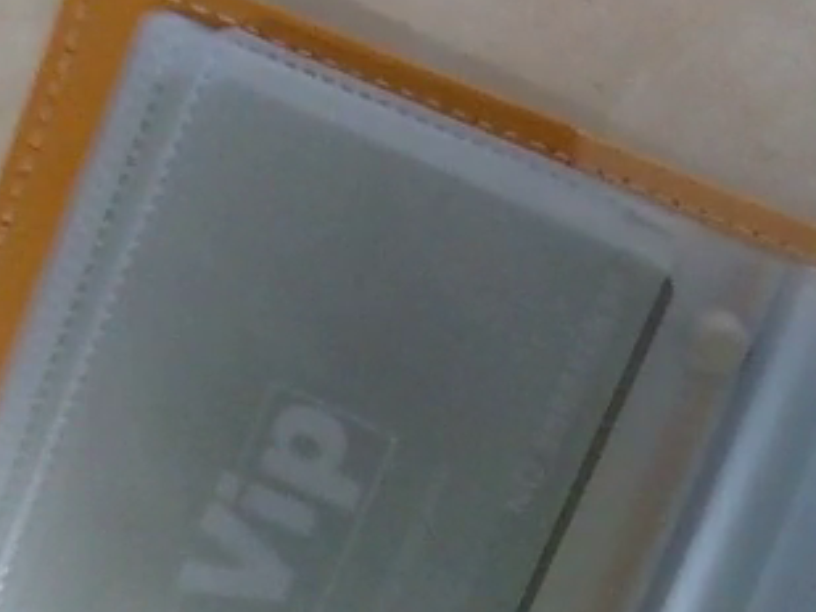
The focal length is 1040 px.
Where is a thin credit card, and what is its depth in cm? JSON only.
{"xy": [302, 478], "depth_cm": 11.1}
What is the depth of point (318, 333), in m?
0.111
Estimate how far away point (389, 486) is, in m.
0.110
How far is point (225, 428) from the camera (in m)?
0.112
